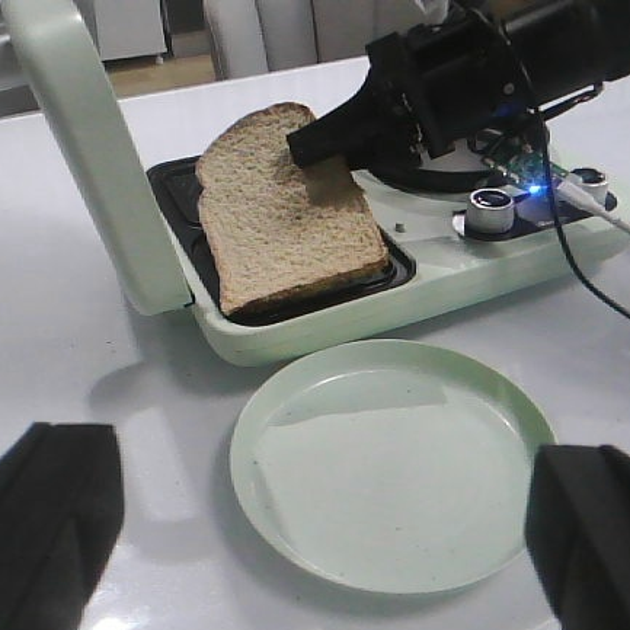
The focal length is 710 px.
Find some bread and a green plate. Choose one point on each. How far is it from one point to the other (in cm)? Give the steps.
Bread: pixel (291, 232), depth ≈ 45.2 cm
Green plate: pixel (381, 454), depth ≈ 41.9 cm
Difference in the image plane ≈ 14.5 cm
Depth difference = 45.2 - 41.9 = 3.3 cm
Straight-line distance = sqrt(difference in the image plane^2 + depth difference^2) = sqrt(14.5^2 + 3.3^2) = 14.9 cm
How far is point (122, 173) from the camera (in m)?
0.330
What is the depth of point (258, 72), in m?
1.367
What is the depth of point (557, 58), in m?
0.392
